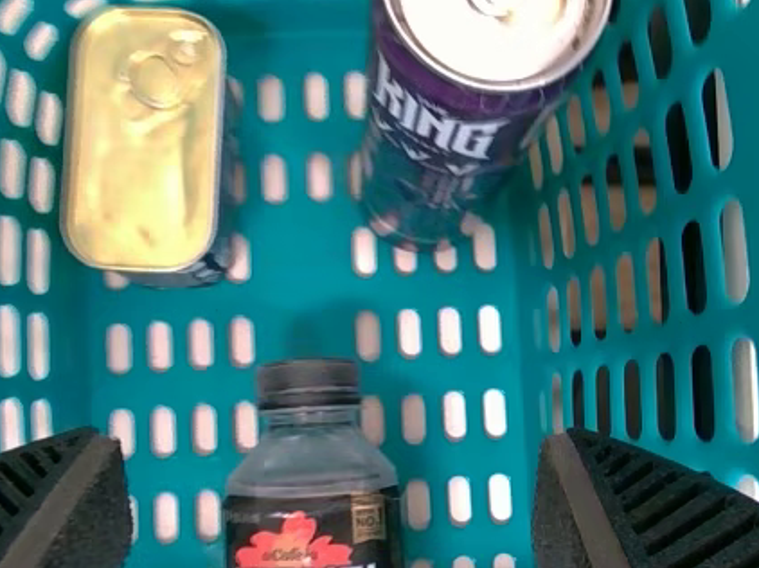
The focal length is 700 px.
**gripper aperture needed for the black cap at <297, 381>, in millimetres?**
17 millimetres

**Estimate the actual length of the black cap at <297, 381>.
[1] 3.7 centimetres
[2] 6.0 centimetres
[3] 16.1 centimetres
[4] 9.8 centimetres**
1

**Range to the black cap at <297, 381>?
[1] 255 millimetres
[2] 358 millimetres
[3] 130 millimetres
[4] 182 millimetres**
1

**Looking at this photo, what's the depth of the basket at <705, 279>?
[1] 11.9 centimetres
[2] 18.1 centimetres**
2

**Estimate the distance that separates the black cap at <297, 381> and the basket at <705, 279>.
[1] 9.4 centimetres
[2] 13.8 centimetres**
2

